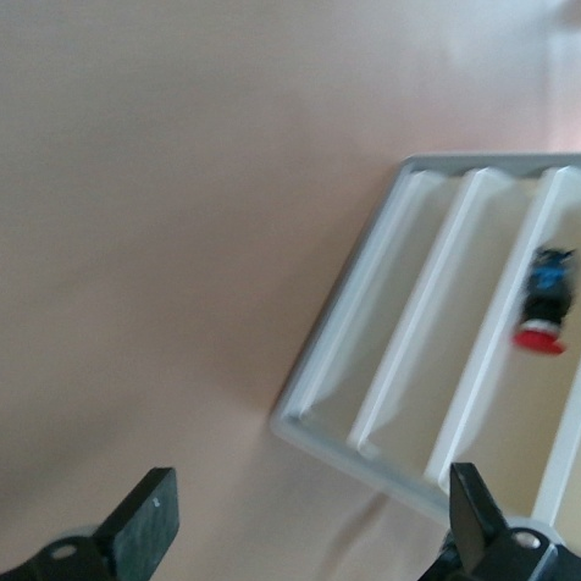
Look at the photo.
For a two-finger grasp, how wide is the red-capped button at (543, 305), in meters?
0.033 m
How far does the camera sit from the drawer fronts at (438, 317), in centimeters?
37.9 cm
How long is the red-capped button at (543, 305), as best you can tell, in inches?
3.2 in
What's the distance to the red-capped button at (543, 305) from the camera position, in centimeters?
34.9 cm
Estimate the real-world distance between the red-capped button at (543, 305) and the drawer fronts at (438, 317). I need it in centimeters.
7.9 cm
